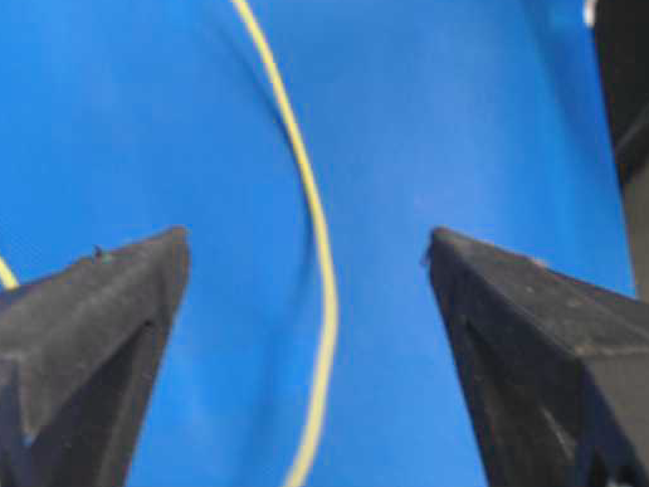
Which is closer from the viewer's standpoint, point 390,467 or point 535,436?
point 535,436

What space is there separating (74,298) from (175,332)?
0.137 meters

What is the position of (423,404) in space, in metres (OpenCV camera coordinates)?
(0.033, 0.054, 0.273)

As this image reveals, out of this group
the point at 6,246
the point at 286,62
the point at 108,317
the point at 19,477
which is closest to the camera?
the point at 19,477

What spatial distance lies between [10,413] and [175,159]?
0.168m

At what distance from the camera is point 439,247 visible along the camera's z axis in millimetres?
157

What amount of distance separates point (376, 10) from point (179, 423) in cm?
15.0

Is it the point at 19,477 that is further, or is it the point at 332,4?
the point at 332,4

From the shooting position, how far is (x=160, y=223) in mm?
249

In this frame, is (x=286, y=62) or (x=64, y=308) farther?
(x=286, y=62)

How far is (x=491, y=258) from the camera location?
136 millimetres

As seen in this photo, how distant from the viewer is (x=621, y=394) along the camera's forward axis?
90 mm

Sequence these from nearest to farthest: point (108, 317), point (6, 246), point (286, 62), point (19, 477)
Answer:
point (19, 477)
point (108, 317)
point (6, 246)
point (286, 62)

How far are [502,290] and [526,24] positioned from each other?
193 mm

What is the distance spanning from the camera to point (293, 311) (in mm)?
261

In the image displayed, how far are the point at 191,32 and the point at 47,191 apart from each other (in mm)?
68

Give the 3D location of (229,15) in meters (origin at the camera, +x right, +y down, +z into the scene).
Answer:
(-0.031, -0.074, 0.256)

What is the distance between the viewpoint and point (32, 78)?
0.239 meters

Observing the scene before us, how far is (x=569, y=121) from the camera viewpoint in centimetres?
29.1

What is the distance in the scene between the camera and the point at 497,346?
0.405 feet

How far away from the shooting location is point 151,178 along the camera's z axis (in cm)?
24.9

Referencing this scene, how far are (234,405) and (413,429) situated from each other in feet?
0.202

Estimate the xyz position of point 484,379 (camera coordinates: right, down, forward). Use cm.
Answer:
(2.7, 2.3, 13.7)
